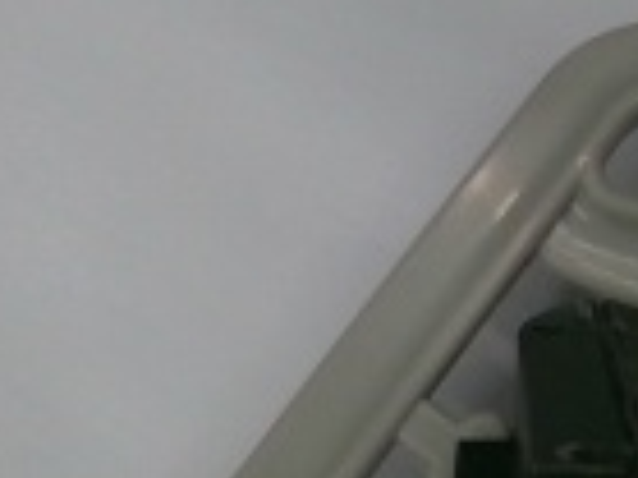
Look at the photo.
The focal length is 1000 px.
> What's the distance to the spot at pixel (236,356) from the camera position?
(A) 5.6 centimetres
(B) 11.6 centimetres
B
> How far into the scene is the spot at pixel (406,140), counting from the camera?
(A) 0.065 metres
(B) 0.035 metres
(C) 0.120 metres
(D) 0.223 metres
C
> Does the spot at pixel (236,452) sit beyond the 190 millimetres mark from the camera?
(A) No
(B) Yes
A
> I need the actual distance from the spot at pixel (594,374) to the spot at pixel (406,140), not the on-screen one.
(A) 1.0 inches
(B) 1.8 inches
B
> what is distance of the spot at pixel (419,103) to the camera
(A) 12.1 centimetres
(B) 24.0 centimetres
A
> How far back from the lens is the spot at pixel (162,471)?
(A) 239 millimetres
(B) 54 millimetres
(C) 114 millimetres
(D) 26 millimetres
C
